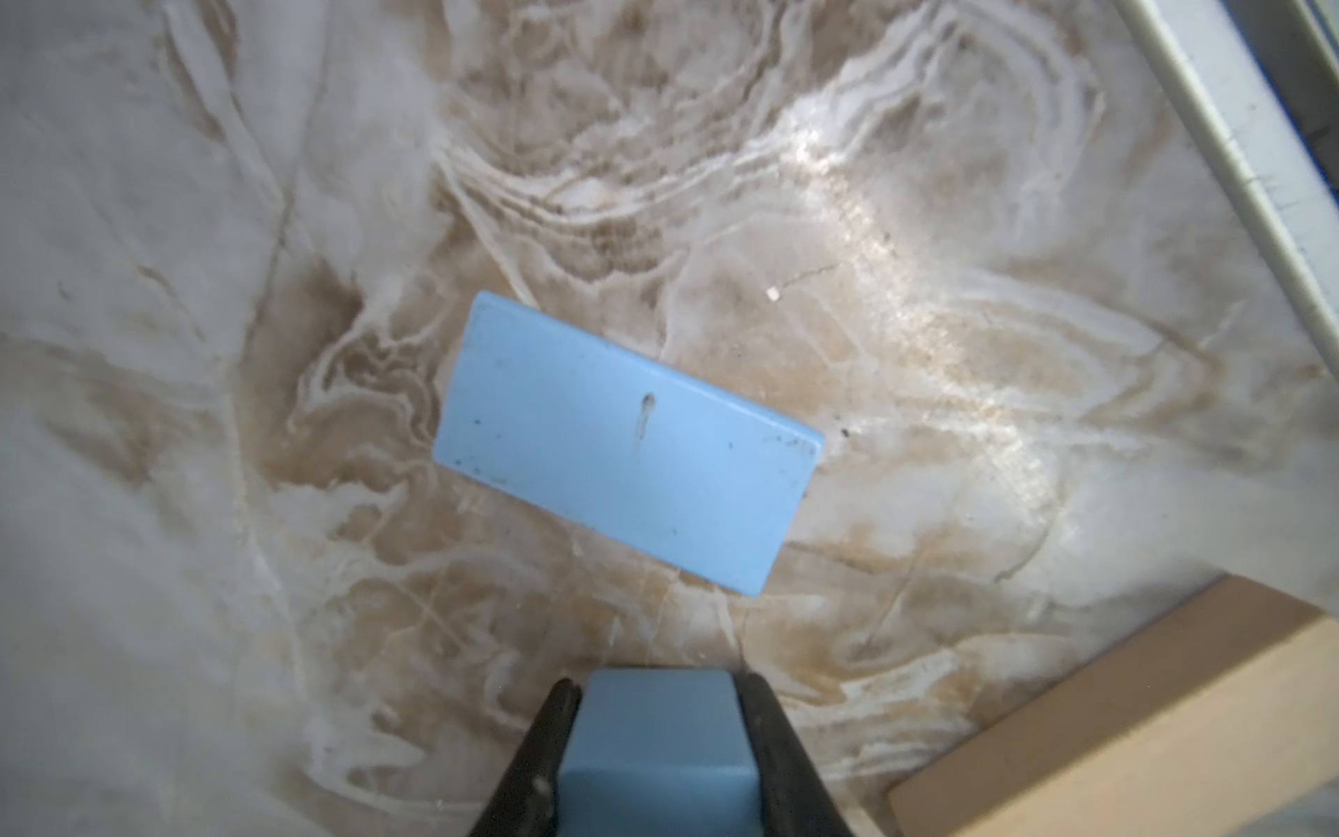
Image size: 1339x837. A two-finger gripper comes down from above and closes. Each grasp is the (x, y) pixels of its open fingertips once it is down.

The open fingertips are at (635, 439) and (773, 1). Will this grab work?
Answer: No

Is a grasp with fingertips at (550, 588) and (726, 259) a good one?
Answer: Yes

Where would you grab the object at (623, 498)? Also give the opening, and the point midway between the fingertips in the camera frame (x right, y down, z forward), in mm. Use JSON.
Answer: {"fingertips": [[585, 562], [683, 293]], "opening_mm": 51, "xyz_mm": [-6, 1, 87]}

